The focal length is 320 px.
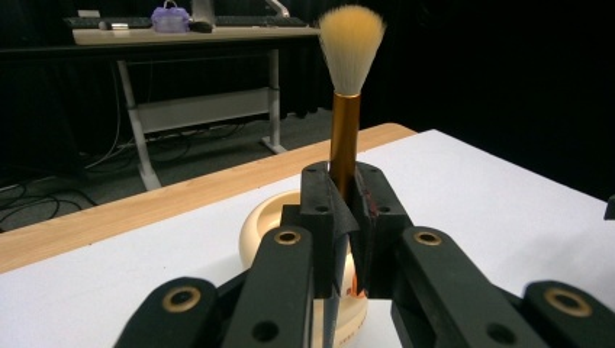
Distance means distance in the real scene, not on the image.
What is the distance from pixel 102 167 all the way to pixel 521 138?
1989 millimetres

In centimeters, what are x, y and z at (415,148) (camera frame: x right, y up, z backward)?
(19.0, 4.6, -55.5)

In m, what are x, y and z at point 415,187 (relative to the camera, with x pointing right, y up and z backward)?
(0.153, -0.019, -0.449)

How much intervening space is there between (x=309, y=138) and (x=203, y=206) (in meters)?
1.84

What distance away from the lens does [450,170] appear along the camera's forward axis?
1.629 ft

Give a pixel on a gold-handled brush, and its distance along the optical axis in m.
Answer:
(347,109), 0.092 m

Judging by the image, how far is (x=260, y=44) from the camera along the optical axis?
43.58 inches

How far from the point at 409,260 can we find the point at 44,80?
5.113 ft

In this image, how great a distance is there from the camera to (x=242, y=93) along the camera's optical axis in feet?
5.75

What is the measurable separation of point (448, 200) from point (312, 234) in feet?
1.31

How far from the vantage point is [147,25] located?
1167mm

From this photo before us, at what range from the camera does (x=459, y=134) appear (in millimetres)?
1267

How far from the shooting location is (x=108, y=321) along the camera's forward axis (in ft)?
0.85

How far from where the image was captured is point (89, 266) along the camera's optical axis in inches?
12.10

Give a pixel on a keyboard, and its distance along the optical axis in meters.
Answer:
(93, 22), 1.125 meters

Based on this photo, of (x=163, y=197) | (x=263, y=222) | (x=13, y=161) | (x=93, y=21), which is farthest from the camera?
(x=13, y=161)

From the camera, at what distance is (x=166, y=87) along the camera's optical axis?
1539mm

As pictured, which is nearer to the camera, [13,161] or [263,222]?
[263,222]

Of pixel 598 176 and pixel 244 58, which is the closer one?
pixel 598 176
